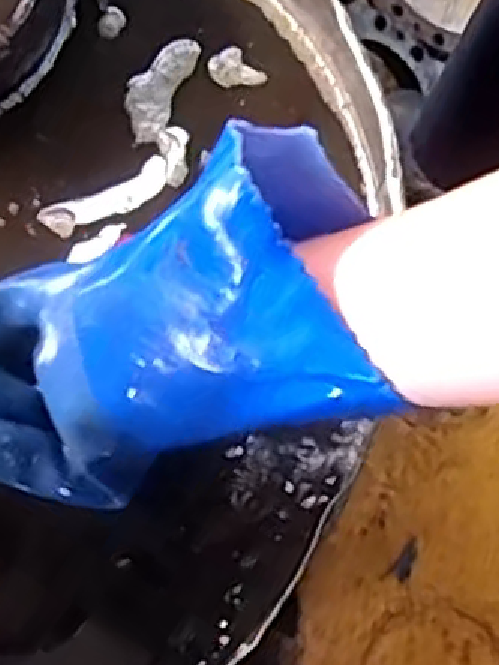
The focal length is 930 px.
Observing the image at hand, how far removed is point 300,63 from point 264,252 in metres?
0.254

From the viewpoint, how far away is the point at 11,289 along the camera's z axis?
40.3 cm

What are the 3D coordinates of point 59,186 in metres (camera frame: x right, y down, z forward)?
(-0.110, -0.085, 0.526)

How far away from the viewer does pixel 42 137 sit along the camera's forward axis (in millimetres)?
538

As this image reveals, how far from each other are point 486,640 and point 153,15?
21.85 inches

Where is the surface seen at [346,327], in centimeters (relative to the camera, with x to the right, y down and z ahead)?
(3.3, -0.2, 32.1)

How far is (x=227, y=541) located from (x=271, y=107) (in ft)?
0.807

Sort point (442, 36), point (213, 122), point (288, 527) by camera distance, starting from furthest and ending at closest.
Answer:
point (442, 36) > point (213, 122) > point (288, 527)

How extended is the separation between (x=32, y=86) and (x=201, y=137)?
0.362 ft

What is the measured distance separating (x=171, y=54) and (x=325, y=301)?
0.905 ft

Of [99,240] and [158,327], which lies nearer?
[158,327]

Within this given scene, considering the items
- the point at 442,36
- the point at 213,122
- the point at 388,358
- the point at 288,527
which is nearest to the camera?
the point at 388,358

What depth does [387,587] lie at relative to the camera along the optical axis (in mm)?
790

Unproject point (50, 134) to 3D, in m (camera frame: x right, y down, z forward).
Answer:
(-0.118, -0.118, 0.539)

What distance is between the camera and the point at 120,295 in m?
0.350

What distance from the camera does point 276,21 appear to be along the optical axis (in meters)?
0.542

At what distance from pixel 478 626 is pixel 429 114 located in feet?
1.377

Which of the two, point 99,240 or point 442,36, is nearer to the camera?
point 99,240

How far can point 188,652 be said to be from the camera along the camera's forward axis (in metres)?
0.457

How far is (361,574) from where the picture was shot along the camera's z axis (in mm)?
793

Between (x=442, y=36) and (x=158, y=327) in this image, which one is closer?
(x=158, y=327)

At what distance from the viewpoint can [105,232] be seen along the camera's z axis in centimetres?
51.6

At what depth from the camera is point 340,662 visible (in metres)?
0.772
